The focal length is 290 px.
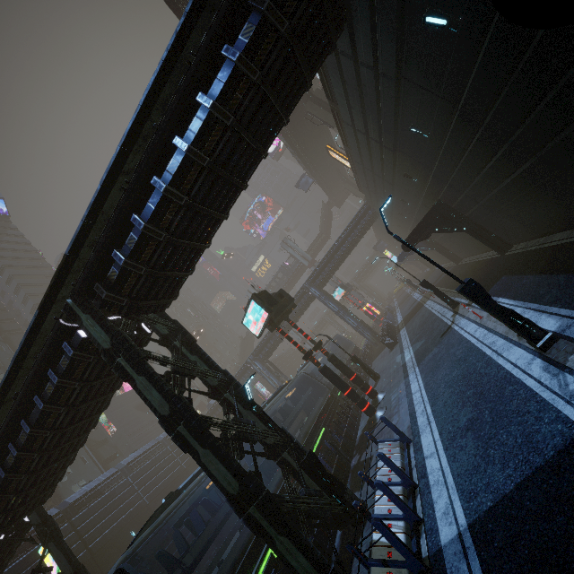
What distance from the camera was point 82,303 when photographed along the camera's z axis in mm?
9797

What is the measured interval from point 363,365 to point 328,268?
1727cm

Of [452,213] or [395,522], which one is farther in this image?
[452,213]

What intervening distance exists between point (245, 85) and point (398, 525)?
11.8 metres

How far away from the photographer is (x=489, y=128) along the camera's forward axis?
934 cm

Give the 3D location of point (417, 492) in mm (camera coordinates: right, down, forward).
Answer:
(3474, 5480, 7641)

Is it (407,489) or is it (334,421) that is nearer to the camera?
(407,489)

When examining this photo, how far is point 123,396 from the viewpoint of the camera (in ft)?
171

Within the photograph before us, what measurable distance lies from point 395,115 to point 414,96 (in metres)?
1.75

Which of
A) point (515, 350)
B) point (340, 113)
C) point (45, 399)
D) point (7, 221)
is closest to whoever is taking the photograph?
point (515, 350)

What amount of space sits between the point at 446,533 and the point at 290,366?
7230 cm

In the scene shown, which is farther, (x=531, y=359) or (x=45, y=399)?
(x=45, y=399)

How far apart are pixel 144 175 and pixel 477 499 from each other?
11479mm

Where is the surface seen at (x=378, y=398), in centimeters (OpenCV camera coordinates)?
(546, 669, 1720)

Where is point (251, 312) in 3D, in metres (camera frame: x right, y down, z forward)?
(-2.09, 1.51, 16.95)

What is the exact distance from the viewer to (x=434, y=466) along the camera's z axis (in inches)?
310

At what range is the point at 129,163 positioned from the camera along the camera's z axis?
8.64 m

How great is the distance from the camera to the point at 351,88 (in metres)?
12.7

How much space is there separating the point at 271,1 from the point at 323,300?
105ft

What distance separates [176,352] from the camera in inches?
456

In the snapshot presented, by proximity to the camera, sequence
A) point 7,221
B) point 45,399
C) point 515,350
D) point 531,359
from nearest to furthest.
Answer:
point 531,359, point 515,350, point 45,399, point 7,221

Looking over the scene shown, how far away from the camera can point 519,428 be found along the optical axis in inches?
246

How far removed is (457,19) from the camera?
6.88m
